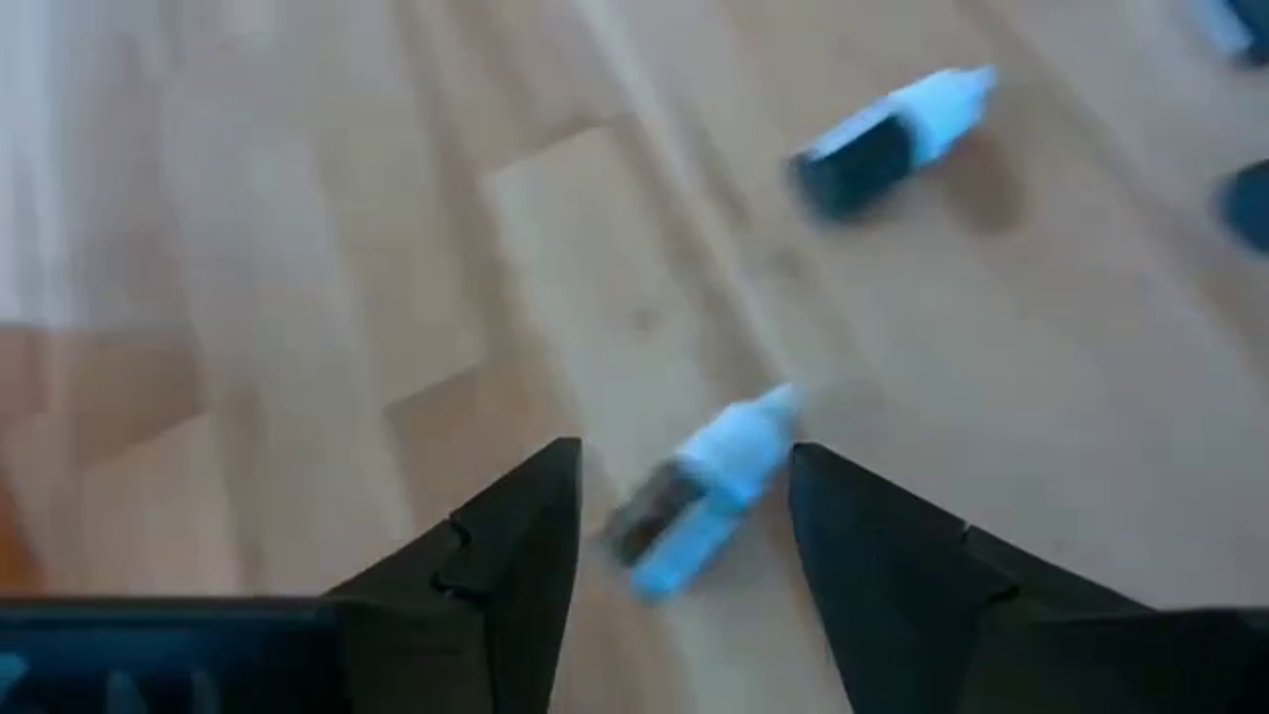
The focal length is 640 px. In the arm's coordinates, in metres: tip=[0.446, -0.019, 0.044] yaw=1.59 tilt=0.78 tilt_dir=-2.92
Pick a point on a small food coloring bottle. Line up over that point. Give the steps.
Small food coloring bottle: at (698, 492)
Where the gripper would land: (710, 497)
Offset right in the picture ≈ -0.002 m
Offset up in the picture ≈ 0.001 m
Picture right, in the arm's axes = (cos(yaw), sin(yaw)) = (cos(1.59), sin(1.59)) = (-0.019, 1.000)
Picture up, in the arm's axes = (-sin(yaw), cos(yaw)) = (-1.000, -0.019)
Move = offset right · picture right + offset up · picture up = -0.002 · (-0.019, 1.000) + 0.001 · (-1.000, -0.019) = (-0.001, -0.002) m
Target = tip + move = (0.446, -0.019) + (-0.001, -0.002) = (0.445, -0.021) m
Length of the move = √((-0.001)² + (-0.002)²) = 0.002 m
Lined up to begin with (within 0.02 m)? 0.002 < 0.02, so yes
